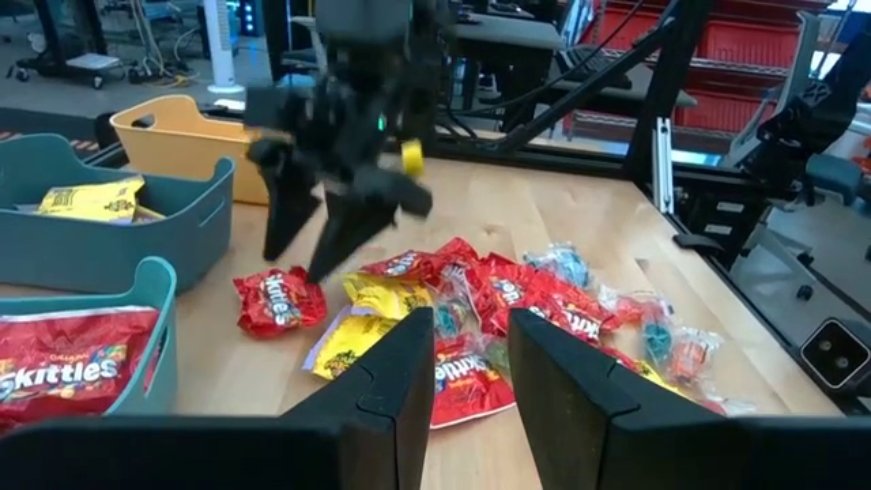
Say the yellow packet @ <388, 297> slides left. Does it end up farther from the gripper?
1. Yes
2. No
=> 1.
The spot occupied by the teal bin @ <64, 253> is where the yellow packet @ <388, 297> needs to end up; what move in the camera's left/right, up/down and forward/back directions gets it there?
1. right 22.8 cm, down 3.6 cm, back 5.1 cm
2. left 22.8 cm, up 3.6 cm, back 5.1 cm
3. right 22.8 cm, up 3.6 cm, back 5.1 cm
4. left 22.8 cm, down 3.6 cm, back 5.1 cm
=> 2.
